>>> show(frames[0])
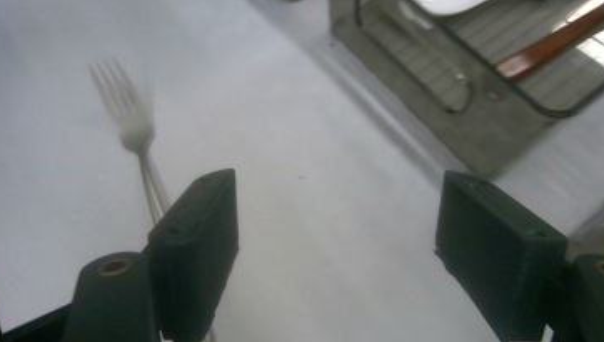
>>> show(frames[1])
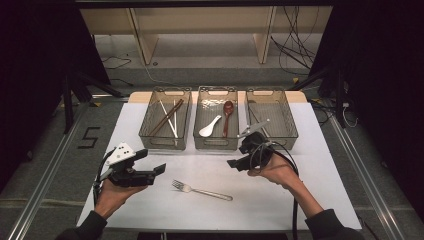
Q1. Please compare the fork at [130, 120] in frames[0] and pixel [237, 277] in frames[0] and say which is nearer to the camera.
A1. Pixel [237, 277] in frames[0]

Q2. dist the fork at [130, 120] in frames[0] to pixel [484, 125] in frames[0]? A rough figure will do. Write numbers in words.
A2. Twenty-two centimetres

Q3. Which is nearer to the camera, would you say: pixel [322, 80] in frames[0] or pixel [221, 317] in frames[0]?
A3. Pixel [221, 317] in frames[0]

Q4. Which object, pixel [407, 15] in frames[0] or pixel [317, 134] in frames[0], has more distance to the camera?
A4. Pixel [317, 134] in frames[0]

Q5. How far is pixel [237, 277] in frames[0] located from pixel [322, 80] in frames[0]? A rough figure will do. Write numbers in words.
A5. Fourteen centimetres

